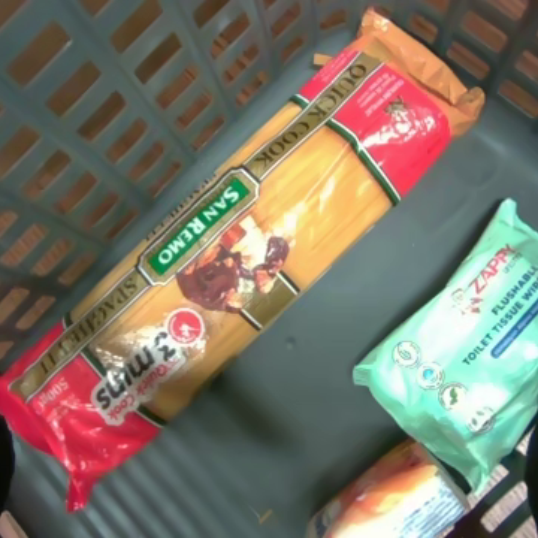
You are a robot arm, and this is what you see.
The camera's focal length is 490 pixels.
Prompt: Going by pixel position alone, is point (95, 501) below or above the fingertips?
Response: below

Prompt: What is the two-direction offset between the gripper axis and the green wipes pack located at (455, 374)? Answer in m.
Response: 0.098 m right, then 0.082 m down

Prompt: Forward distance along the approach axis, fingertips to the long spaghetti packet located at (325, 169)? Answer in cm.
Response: 18.9 cm

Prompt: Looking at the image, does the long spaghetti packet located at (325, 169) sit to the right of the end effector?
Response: yep

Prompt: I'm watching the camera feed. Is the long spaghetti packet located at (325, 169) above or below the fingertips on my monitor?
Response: above

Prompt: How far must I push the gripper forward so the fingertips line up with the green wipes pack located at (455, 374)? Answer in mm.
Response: 125 mm

